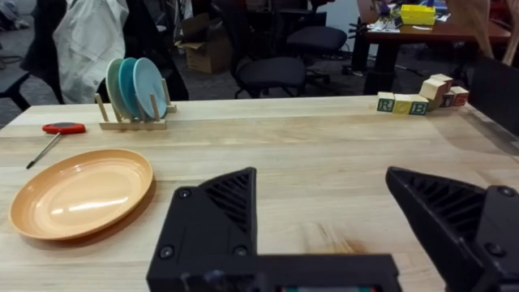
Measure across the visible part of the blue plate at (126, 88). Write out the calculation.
Physical size: about 10.2 cm
Edges: (126, 59), (131, 112)
Size in the image = sqrt((131 - 126)^2 + (112 - 59)^2) = 53 px
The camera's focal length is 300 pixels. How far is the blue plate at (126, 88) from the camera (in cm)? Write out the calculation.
Depth = focal length * physical size / size in the image = 300 * 10.2 / 53 = 57.7 cm
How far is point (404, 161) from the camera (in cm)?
45.7
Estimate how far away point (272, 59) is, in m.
2.015
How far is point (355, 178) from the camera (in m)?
0.427
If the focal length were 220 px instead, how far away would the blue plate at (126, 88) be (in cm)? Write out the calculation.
Depth = focal length * physical size / size in the image = 220 * 10.2 / 53 = 42.3 cm
